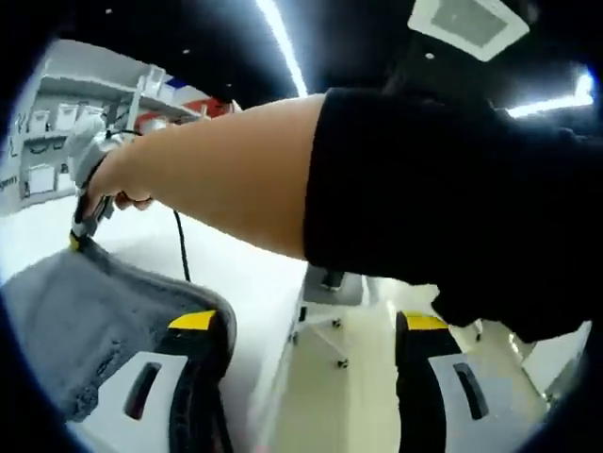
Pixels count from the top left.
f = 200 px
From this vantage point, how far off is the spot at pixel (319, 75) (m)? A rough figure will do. Maybe 3.14 m.
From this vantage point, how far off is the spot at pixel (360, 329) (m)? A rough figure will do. Maybe 1.16 m.
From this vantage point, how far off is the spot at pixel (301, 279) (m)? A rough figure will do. Maybe 0.25 m.
